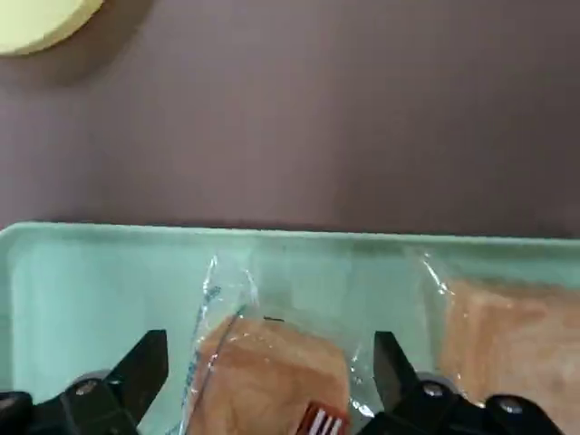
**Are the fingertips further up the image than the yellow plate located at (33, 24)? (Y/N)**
N

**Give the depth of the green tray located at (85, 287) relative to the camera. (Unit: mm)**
225 mm

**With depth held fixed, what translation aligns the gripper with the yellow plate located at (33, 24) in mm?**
153 mm left, 164 mm up

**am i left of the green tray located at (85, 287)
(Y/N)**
N

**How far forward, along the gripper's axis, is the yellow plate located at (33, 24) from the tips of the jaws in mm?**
79 mm

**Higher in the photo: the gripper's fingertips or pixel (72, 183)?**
pixel (72, 183)

